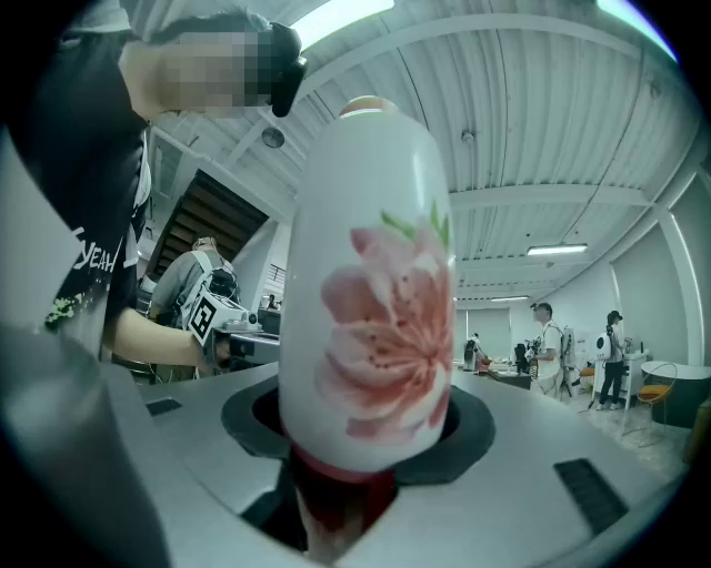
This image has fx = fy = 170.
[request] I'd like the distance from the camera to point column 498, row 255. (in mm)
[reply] ~2890 millimeters.
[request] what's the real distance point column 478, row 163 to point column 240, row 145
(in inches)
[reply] ~101.3 inches.
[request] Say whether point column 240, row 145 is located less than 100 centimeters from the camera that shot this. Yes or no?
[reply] No.
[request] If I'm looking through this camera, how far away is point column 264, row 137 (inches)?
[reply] ~42.7 inches.
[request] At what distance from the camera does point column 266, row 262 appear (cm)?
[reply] ~241.4 centimeters.
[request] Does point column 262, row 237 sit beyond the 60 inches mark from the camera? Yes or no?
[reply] Yes.
